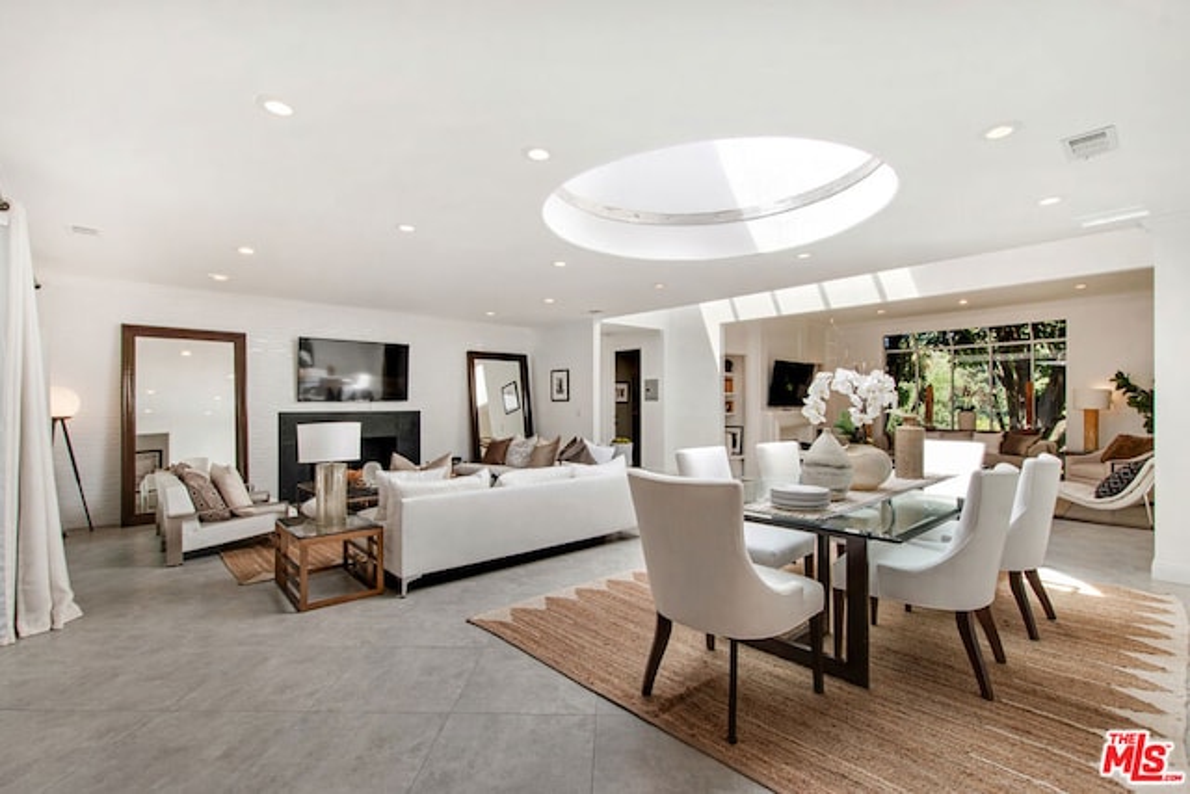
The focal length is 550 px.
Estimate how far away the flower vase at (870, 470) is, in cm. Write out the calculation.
Edge pixels: (870, 444), (870, 490)
Actual size ≈ 25.9 cm
Size in the image = 490 - 444 = 46 px
Depth = focal length · actual size / size in the image = 550 · 25.9 / 46 = 309.7 cm
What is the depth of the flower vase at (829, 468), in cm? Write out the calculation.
Edge pixels: (833, 434), (833, 498)
Actual size ≈ 34.2 cm
Size in the image = 498 - 434 = 64 px
Depth = focal length · actual size / size in the image = 550 · 34.2 / 64 = 293.9 cm
